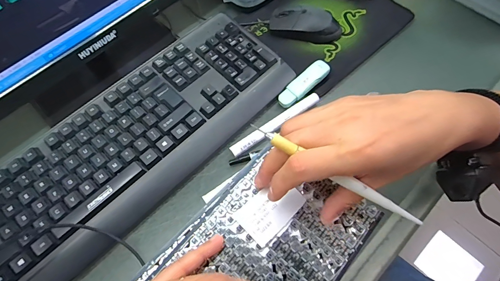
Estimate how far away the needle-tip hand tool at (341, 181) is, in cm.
22.4
